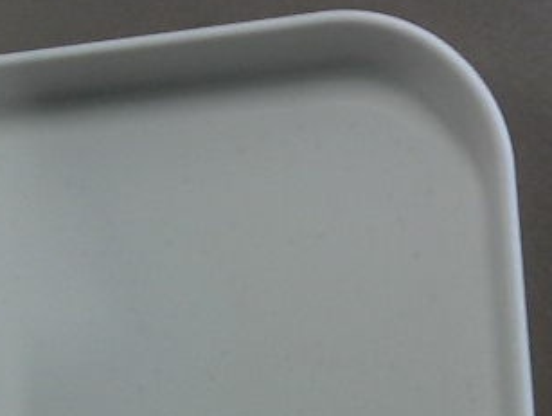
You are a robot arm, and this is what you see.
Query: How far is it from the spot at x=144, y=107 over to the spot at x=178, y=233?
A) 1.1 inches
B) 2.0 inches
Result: A) 1.1 inches
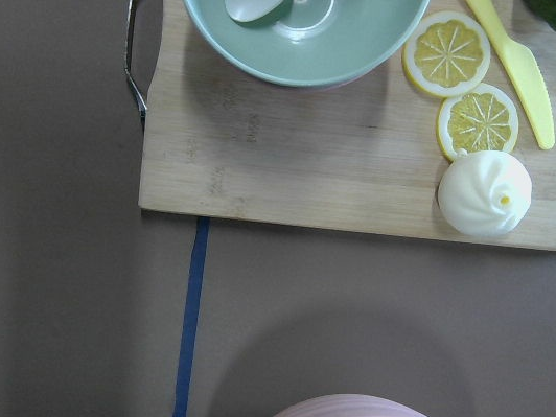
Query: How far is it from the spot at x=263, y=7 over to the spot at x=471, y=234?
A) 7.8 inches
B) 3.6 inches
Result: A) 7.8 inches
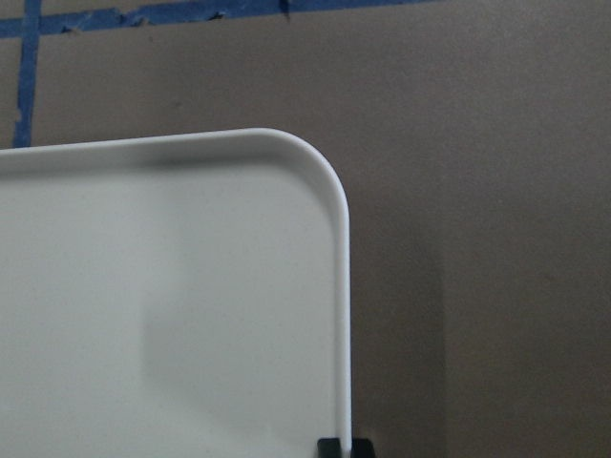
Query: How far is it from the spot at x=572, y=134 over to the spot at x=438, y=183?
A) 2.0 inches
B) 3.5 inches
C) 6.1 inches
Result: A) 2.0 inches
